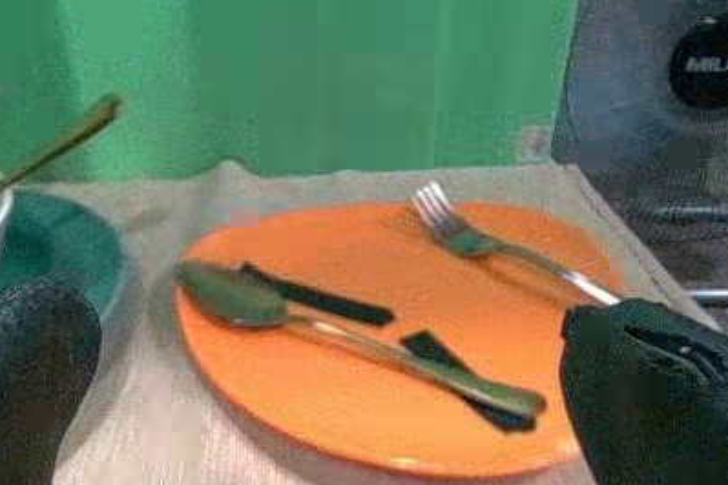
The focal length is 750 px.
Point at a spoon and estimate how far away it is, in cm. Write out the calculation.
Location: (228, 294)
Edge pixels: (177, 275), (527, 417)
Apparent size = sqrt((527 - 177)**2 + (417 - 275)**2) = 378 px
Real size ~ 17.7 cm
Distance = focal length * real size / apparent size = 750 * 17.7 / 378 = 35.1 cm
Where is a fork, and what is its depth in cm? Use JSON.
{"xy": [447, 225], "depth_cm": 43.2}
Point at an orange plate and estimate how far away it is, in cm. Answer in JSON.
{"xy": [491, 307], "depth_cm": 37.5}
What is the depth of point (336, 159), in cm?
52.3
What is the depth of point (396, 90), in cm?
49.9
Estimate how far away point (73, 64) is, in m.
0.48
